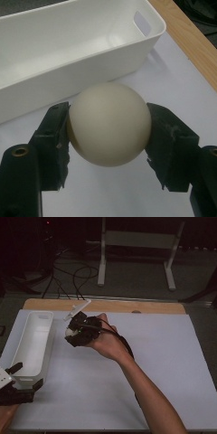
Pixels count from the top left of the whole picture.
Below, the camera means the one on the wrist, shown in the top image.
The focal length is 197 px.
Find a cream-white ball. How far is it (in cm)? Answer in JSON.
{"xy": [109, 124], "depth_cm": 8.0}
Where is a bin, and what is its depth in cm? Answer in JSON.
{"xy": [45, 50], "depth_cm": 31.8}
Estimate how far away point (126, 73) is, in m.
0.324
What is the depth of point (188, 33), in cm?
42.4
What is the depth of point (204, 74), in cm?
38.3
